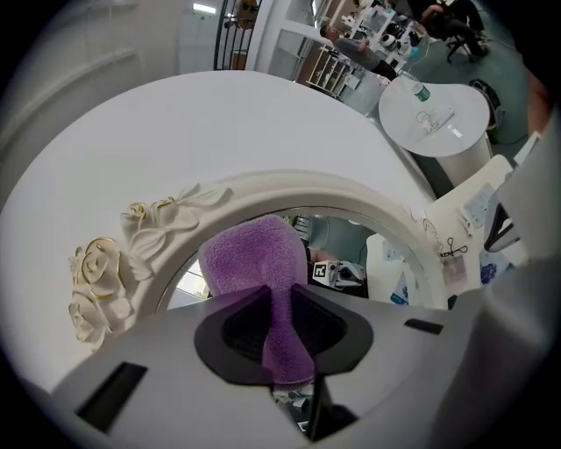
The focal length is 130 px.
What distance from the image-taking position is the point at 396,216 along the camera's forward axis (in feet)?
0.712

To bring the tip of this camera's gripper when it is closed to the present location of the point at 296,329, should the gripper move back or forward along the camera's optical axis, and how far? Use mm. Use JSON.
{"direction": "back", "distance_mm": 20}

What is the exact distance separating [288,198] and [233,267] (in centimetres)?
10.2

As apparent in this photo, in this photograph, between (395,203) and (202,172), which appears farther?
(395,203)

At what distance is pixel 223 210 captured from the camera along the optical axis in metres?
0.123

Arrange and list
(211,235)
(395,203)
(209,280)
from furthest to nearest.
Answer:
(395,203)
(211,235)
(209,280)

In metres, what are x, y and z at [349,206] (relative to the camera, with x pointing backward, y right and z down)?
(-0.210, 0.120, -0.029)

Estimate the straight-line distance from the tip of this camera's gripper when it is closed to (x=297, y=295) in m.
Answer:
0.023

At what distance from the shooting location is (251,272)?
9.7 cm

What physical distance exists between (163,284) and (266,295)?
0.093 metres

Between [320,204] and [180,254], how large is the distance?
18.8 cm

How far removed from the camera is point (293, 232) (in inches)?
4.02

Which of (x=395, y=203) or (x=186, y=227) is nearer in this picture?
(x=186, y=227)

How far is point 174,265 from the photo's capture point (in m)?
0.096

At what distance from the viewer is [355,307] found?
58 millimetres

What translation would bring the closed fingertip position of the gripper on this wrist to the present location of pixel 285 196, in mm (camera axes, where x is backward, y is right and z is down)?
(-45, -1, -85)

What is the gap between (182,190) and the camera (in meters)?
0.115

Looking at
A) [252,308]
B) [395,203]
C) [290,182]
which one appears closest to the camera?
[252,308]

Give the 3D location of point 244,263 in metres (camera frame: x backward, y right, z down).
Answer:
(-0.097, -0.027, 0.031)

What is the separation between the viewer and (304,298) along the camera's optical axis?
80 mm

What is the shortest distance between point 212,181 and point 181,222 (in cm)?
5.6

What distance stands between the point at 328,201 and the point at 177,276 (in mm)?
212

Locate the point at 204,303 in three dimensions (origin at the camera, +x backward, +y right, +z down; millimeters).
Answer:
(-67, -46, 49)

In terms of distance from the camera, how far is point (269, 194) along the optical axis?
146 mm

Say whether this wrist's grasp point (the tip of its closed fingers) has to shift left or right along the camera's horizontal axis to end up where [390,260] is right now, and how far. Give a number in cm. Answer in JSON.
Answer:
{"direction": "right", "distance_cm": 57.6}

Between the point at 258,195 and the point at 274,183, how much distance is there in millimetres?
29

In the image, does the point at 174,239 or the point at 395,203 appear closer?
the point at 174,239
